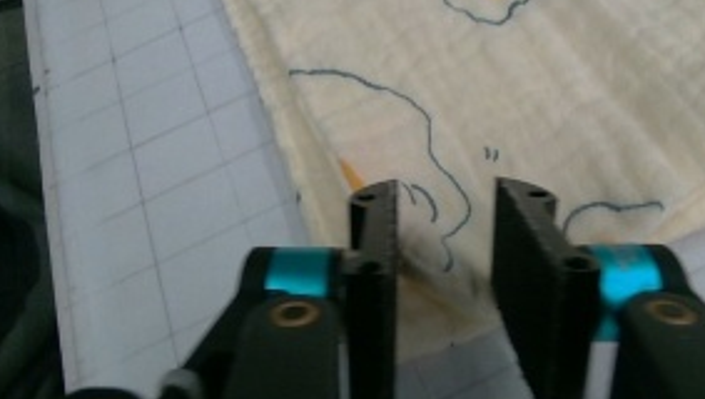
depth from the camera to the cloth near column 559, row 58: 5.4 in
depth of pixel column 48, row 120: 6.7 in
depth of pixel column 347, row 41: 6.2 in
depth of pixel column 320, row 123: 5.7 in
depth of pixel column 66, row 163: 6.3 in
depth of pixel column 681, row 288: 2.8 in
